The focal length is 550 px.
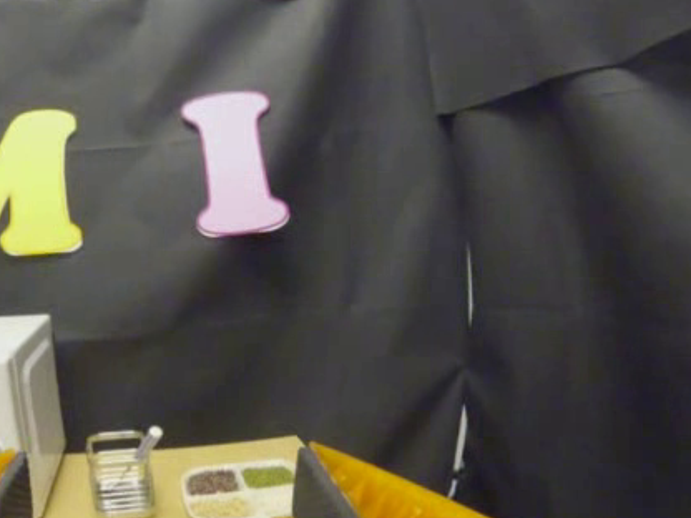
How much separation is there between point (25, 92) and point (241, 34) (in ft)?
1.49

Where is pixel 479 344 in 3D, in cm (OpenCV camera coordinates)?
(29.0, 19.4, 108.7)

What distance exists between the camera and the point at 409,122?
1082mm

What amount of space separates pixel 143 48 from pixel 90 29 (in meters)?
0.12

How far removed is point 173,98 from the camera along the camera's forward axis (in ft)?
3.07

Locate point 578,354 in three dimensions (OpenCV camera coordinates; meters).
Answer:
(0.422, 0.178, 0.855)

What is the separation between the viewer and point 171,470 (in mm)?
683

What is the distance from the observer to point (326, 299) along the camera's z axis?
102.3 cm

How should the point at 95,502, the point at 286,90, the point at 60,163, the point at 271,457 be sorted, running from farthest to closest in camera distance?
the point at 286,90, the point at 60,163, the point at 271,457, the point at 95,502

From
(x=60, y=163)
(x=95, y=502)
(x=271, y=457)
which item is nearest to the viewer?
(x=95, y=502)

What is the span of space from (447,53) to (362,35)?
0.19 metres

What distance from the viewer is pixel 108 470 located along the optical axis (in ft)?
1.82

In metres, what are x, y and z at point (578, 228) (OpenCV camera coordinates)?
(0.410, -0.053, 0.853)

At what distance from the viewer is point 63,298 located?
83.6 centimetres

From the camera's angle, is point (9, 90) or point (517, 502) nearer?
point (9, 90)

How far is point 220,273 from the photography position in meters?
0.93

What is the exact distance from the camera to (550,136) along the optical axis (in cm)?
87.9

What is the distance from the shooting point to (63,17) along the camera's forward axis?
33.51 inches

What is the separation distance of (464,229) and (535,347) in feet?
1.04

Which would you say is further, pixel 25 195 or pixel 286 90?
pixel 286 90

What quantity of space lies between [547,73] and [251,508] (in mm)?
873

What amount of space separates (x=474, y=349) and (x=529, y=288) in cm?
21.6

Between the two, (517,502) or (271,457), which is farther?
(517,502)
